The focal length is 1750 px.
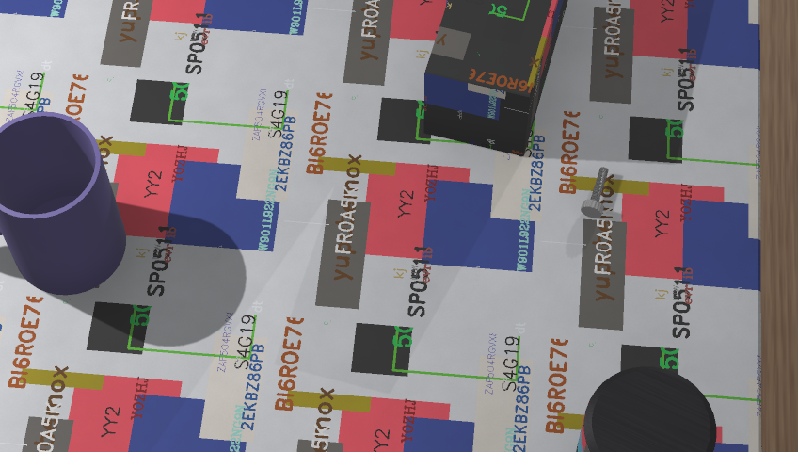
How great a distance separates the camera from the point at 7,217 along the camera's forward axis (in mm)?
1046

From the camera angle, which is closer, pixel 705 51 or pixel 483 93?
pixel 483 93

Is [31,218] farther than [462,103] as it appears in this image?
No

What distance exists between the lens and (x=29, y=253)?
1084 millimetres

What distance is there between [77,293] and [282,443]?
0.171m

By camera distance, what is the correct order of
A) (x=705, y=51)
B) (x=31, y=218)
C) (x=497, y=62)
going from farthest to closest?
(x=705, y=51) → (x=497, y=62) → (x=31, y=218)

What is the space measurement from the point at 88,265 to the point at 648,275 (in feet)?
1.183

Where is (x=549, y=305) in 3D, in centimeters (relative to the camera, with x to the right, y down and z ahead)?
(9.7, 5.1, 112.7)

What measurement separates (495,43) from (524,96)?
0.141ft

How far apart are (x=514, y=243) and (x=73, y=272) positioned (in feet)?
0.936

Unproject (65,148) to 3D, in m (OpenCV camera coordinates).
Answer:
(-0.211, -0.049, 1.105)

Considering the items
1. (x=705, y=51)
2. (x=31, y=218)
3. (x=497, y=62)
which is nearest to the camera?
(x=31, y=218)

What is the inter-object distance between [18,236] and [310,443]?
0.219 meters

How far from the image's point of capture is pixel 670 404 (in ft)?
3.207

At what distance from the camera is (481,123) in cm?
115.5

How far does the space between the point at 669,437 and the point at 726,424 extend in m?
0.132

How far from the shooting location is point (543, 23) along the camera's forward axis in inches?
44.67

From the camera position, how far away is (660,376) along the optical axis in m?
0.986

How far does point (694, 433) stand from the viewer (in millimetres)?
970

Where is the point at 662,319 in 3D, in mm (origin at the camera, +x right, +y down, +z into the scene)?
(169, 60, 1122)

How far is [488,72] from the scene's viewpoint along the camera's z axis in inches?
43.99

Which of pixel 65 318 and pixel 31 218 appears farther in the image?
pixel 65 318

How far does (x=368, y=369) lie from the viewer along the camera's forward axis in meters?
1.108
